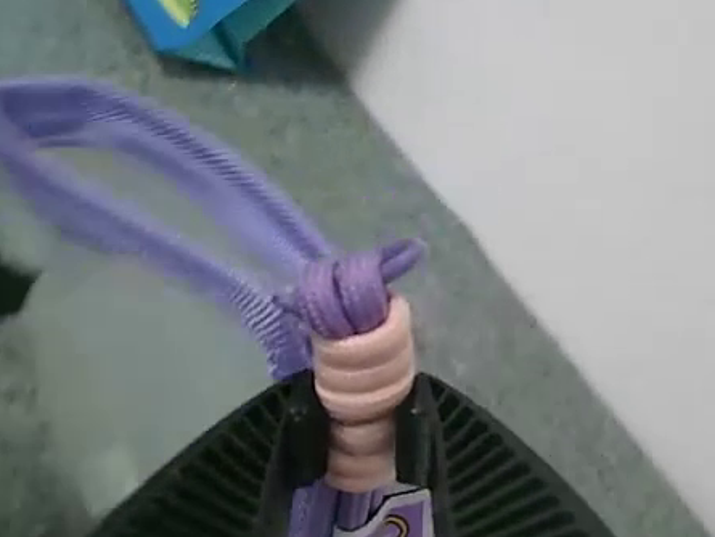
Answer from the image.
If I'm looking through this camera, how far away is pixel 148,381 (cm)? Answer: 36.0 cm.
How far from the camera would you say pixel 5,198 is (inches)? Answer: 15.5 in.
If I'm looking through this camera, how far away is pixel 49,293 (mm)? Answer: 369 mm.
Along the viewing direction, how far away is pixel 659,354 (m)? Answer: 0.449 m.
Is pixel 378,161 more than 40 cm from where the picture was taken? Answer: Yes.
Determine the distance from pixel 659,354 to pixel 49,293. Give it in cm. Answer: 35.4 cm.
